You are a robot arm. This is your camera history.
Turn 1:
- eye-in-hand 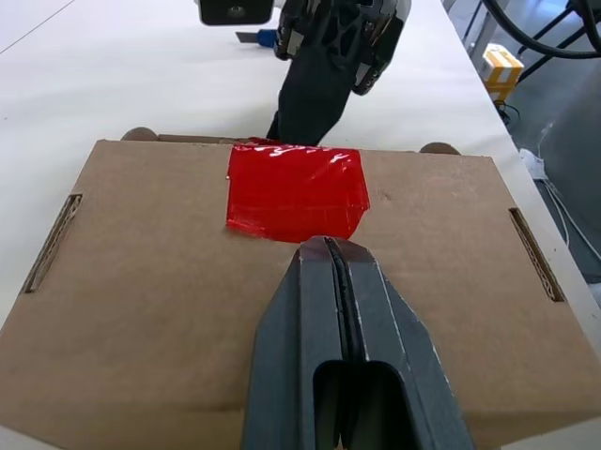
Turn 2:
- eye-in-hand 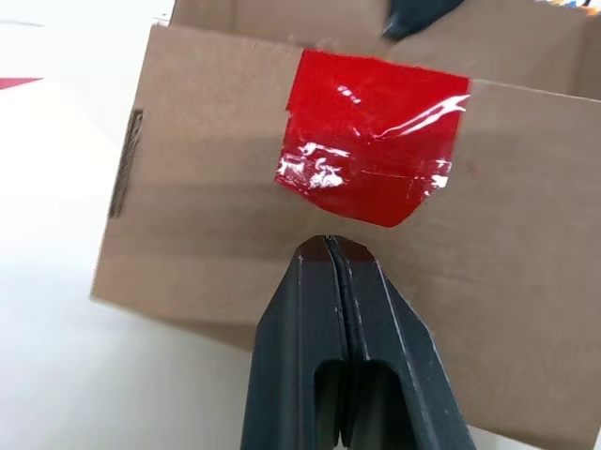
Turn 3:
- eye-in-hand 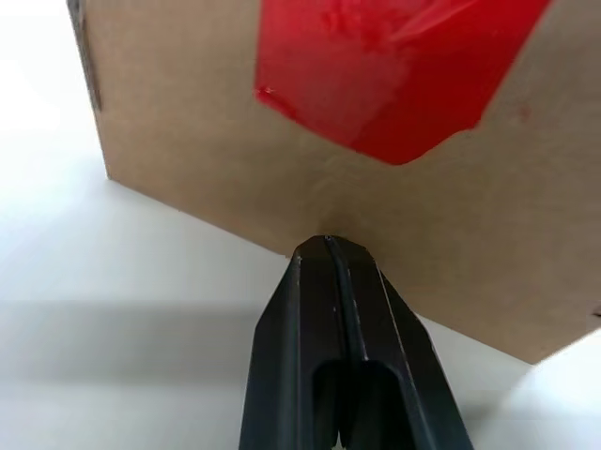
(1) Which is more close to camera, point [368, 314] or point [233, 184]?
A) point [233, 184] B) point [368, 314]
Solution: B
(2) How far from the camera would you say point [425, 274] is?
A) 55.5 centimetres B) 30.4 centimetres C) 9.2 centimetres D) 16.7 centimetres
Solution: C
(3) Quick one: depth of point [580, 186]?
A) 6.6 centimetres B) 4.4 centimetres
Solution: A
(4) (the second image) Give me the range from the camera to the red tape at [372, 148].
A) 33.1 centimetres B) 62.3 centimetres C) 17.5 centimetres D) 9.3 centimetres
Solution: D
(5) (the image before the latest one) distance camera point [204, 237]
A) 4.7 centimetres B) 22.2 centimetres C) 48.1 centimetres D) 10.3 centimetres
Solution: D
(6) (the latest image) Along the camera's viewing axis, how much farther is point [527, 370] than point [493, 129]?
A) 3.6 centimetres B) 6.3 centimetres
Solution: A
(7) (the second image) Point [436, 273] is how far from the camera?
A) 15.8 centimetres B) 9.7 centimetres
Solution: B
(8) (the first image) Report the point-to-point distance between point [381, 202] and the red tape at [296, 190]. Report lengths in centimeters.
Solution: 2.8 centimetres
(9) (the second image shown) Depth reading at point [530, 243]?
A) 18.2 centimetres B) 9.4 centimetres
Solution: B
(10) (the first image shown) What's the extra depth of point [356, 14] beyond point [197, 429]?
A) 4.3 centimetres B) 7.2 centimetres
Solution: B
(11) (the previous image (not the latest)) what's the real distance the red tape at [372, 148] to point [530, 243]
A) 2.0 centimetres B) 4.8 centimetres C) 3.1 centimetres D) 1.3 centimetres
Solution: B
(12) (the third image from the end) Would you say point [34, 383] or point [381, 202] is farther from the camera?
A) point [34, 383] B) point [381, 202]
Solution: B
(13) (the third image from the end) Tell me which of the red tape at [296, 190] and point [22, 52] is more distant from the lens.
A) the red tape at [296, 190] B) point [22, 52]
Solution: B
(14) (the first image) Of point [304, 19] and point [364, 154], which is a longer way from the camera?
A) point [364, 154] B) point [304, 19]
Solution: B
